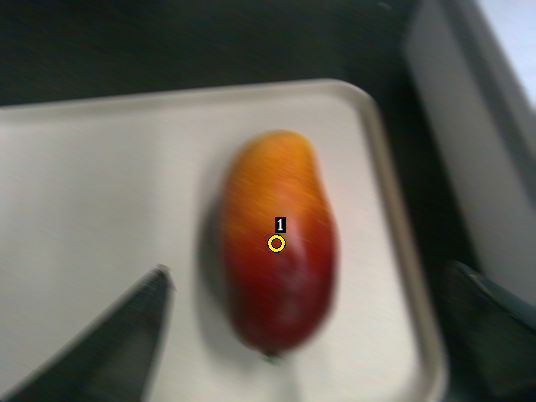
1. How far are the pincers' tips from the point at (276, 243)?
4.3 cm in a straight line.
